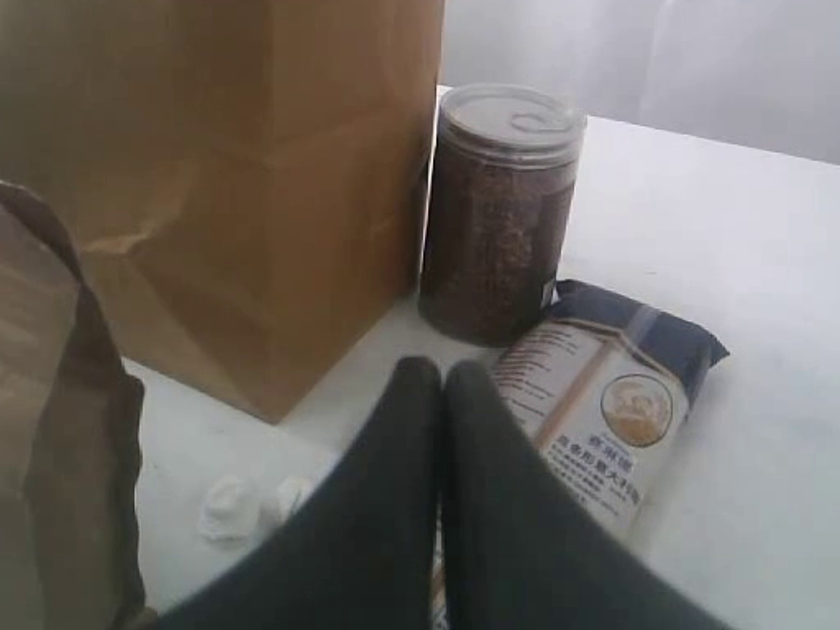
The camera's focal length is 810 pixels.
[request] Is the gripper more to the left than the dark tin located at (x=499, y=215) is?
[reply] yes
[request] How far forward along the gripper's axis does the dark tin located at (x=499, y=215) sit relative to the gripper's fingertips in centimetres?
[reply] around 26.6 centimeters
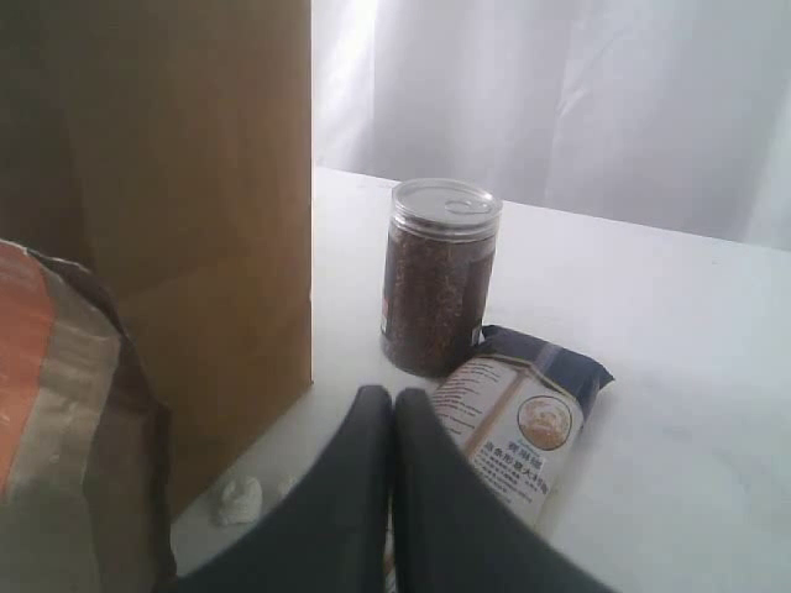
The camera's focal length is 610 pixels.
[request] Is the gripper more to the left than the tin located at (x=439, y=277) is?
[reply] yes
[request] How far forward along the gripper's axis does the noodle packet located at (x=520, y=420) sit relative to the gripper's fingertips in centimetres?
[reply] around 19.7 centimeters
